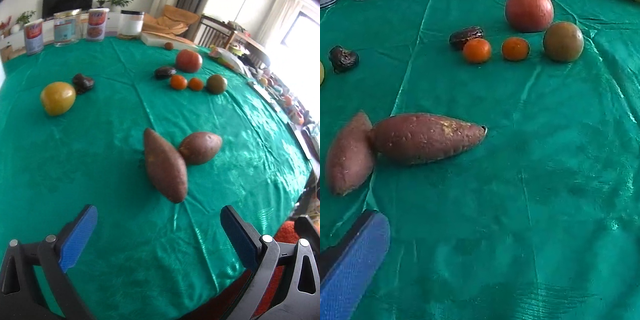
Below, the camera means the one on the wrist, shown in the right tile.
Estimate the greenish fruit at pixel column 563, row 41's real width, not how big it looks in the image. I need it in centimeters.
~4.9 cm.
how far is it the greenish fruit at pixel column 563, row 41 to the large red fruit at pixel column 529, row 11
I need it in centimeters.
~8.4 cm.
